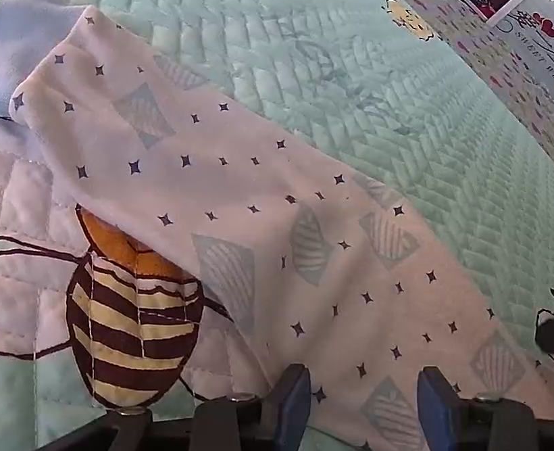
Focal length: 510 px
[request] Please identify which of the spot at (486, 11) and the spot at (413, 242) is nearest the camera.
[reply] the spot at (413, 242)
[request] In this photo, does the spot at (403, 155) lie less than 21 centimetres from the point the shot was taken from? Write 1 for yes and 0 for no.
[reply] 0
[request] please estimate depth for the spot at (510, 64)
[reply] 103.8 centimetres
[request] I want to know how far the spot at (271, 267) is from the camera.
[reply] 17.2 centimetres
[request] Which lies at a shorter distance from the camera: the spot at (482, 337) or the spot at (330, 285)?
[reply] the spot at (330, 285)
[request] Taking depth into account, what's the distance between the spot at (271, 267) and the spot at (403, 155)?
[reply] 17.0 centimetres
